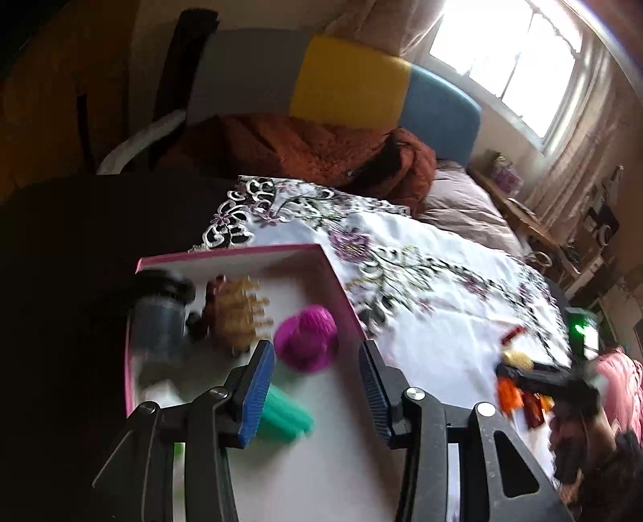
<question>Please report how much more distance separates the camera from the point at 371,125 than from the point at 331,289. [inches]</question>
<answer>19.0 in.</answer>
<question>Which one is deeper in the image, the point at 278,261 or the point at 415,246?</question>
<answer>The point at 415,246.</answer>
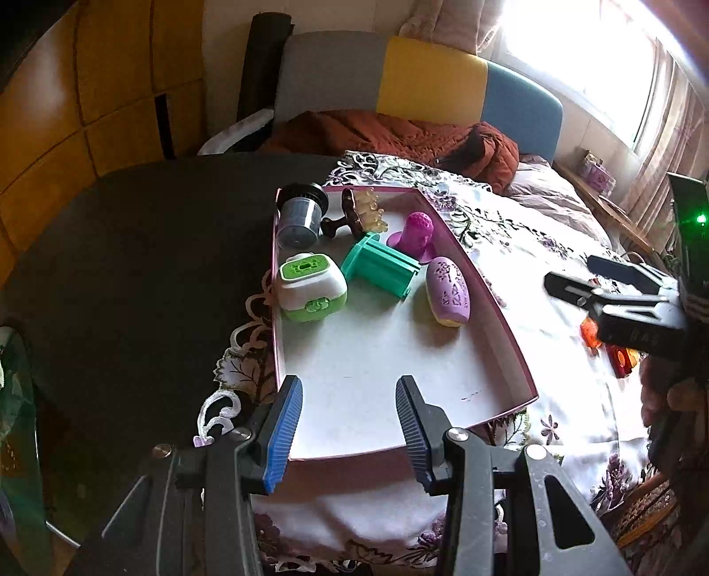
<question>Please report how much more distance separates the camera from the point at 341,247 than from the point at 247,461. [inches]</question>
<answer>8.6 in.</answer>
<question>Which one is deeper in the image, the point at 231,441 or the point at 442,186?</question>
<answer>The point at 442,186.</answer>
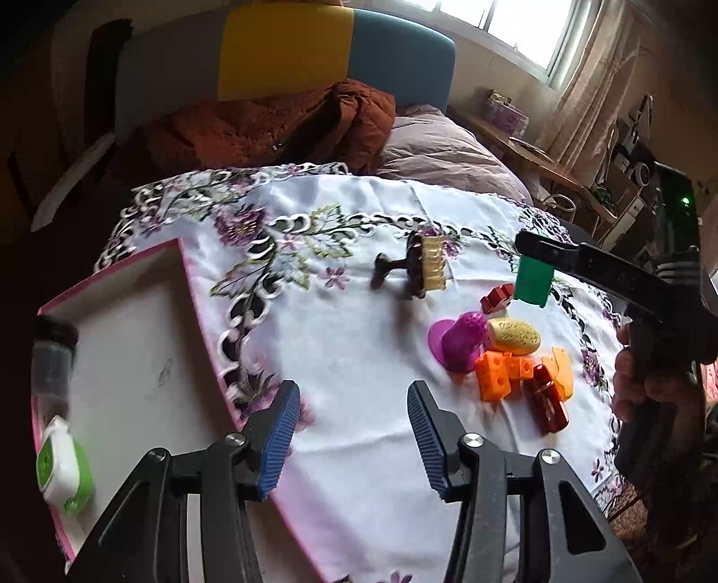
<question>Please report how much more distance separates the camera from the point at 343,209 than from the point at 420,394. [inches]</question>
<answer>8.5 in.</answer>
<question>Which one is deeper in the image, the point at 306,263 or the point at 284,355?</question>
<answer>The point at 306,263.</answer>
